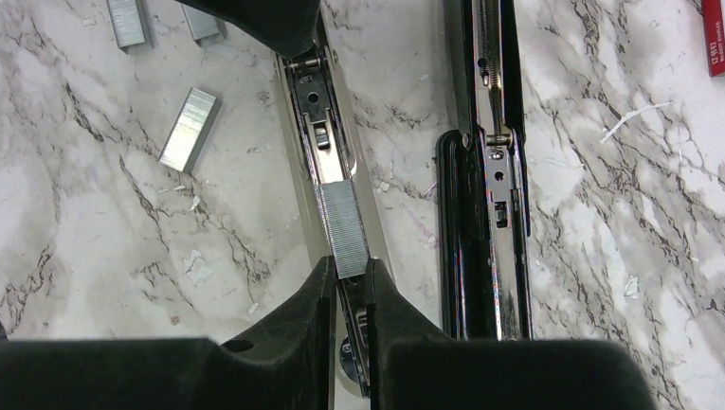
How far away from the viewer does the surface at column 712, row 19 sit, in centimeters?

The camera is separated from the surface at column 712, row 19 by 19.7 cm.

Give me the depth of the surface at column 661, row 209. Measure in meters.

Looking through the camera, the surface at column 661, row 209 is about 0.197 m away.

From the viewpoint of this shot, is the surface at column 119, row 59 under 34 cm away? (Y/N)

Y

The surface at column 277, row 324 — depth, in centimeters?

The depth of the surface at column 277, row 324 is 8.6 cm.

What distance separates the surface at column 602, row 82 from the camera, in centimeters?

In this image, the depth of the surface at column 602, row 82 is roughly 19.8 cm.

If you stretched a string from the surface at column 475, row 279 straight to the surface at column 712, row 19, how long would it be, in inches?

Going straight from the surface at column 475, row 279 to the surface at column 712, row 19 covers 6.9 in.

